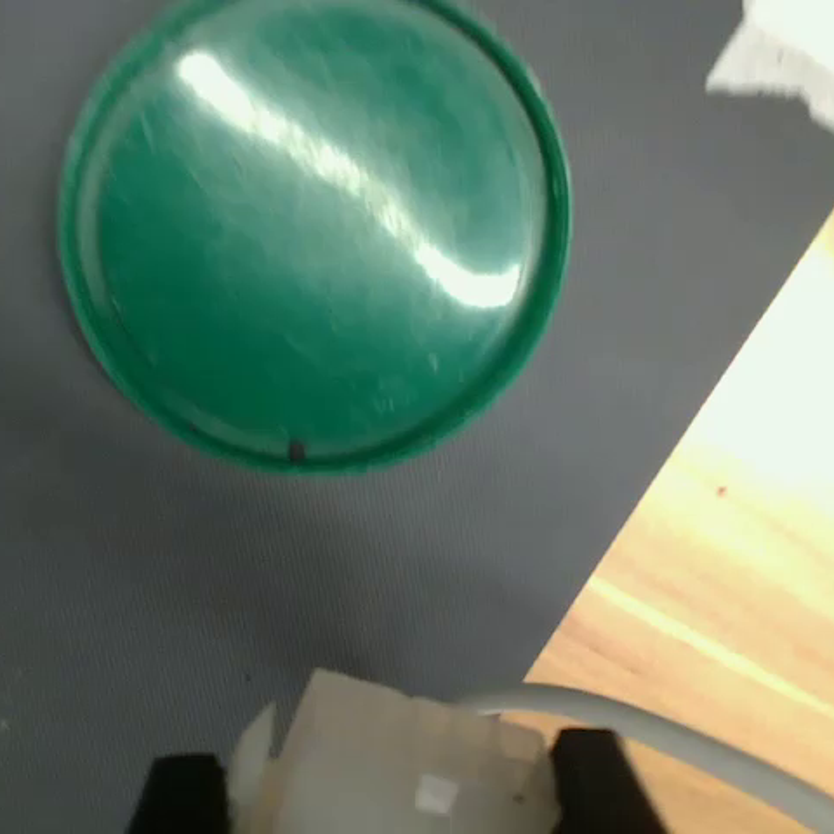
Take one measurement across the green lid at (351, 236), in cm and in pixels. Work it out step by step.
Real size ≈ 8.9 cm
Edge pixels: (58, 236), (569, 236)
Size in the image = 569 − 58 = 511 px
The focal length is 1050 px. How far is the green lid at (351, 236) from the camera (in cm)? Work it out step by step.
Distance = focal length × real size ÷ size in the image = 1050 × 8.9 ÷ 511 = 18.3 cm
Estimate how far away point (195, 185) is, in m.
0.18
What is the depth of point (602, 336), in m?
0.20
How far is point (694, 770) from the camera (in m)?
0.22
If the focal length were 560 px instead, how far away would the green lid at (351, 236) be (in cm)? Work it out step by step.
Distance = focal length × real size ÷ size in the image = 560 × 8.9 ÷ 511 = 9.8 cm
